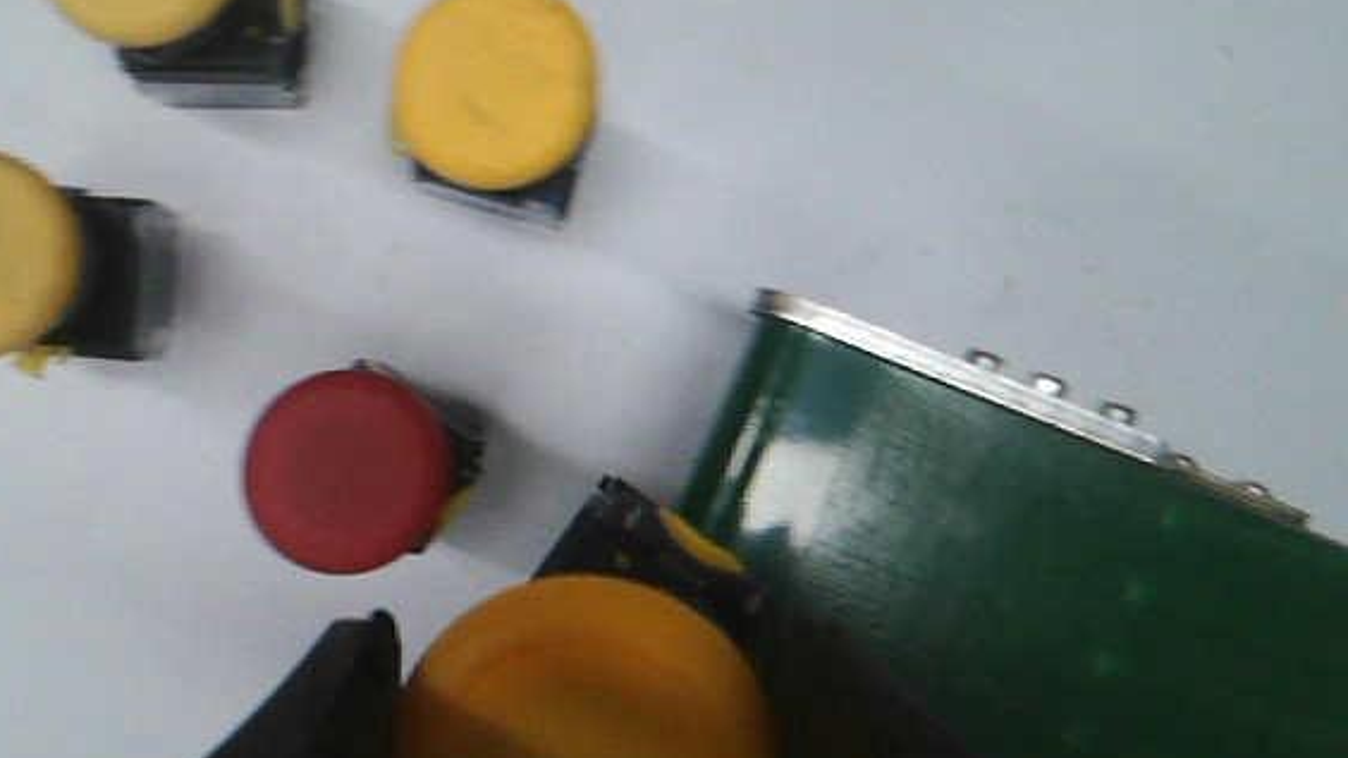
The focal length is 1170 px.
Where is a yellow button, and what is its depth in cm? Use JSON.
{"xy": [495, 96], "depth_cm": 21.5}
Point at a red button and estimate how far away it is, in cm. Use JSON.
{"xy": [347, 467], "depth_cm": 21.7}
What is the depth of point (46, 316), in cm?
21.7
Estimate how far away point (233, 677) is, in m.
0.294
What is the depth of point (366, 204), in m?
0.290
